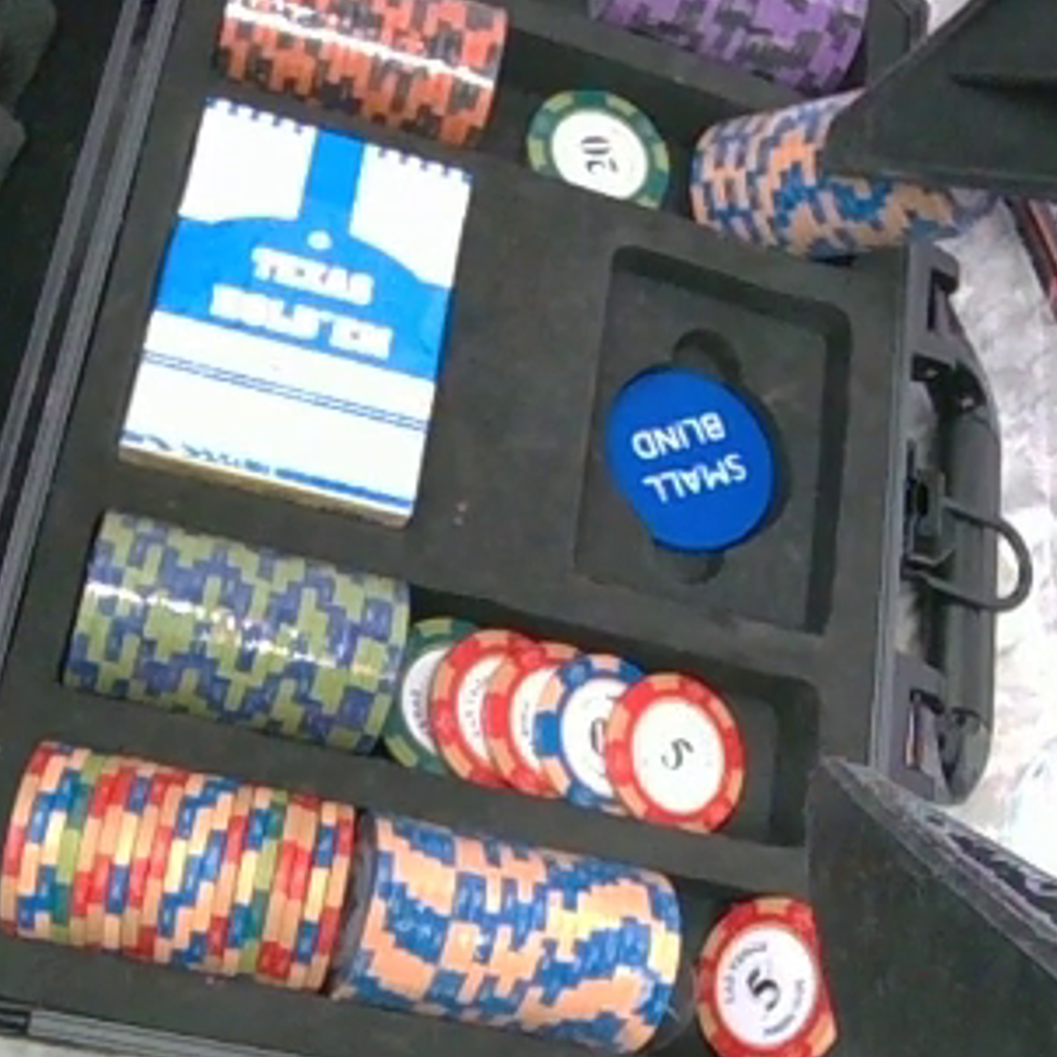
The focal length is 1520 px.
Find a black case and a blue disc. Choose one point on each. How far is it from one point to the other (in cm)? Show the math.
Black case: at (596, 274), depth ≈ 37.5 cm
Blue disc: at (691, 449), depth ≈ 38.8 cm
Gap in the image plane ≈ 4.9 cm
Depth gap = 38.8 - 37.5 = 1.3 cm
Straight-line distance = sqrt(gap in the image plane^2 + depth gap^2) = sqrt(4.9^2 + 1.3^2) = 5.1 cm
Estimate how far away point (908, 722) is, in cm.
37.0
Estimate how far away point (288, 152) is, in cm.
35.1
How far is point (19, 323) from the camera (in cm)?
32.6
